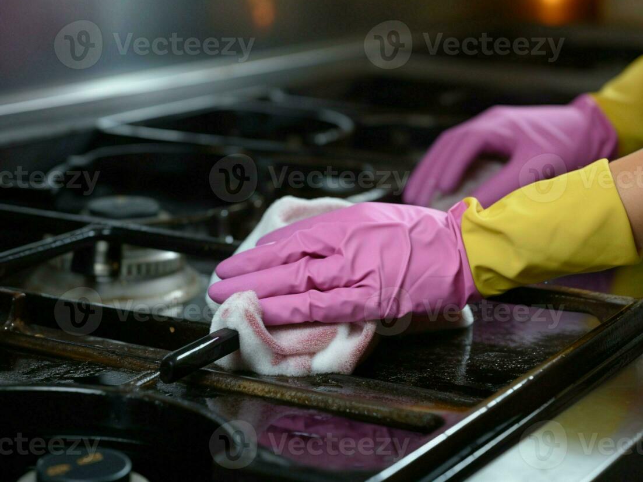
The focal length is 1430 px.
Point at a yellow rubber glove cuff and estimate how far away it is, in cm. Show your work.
Position in the image: (548, 231)
Edge pixels: (468, 253), (624, 210)
Span in pixels = sqrt((624 - 468)^2 + (253 - 210)^2) = 162 px
Actual span: about 10.8 cm
Depth = focal length * actual span / span in pixels = 1430 * 10.8 / 162 = 95.3 cm
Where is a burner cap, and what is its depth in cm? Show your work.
Position in the image: (123, 207)
Edge pixels: (85, 208), (160, 207)
Span in pixels = sqrt((160 - 85)^2 + (208 - 207)^2) = 75 px
Actual span: about 5.8 cm
Depth = focal length * actual span / span in pixels = 1430 * 5.8 / 75 = 110.6 cm
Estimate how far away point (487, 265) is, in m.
0.95
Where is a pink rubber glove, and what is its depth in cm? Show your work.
Position in the image: (355, 266)
Edge pixels: (208, 289), (465, 253)
Span in pixels = sqrt((465 - 208)^2 + (289 - 253)^2) = 260 px
Actual span: about 17.1 cm
Depth = focal length * actual span / span in pixels = 1430 * 17.1 / 260 = 94.1 cm
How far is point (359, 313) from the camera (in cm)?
91.5
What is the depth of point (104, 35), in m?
1.42
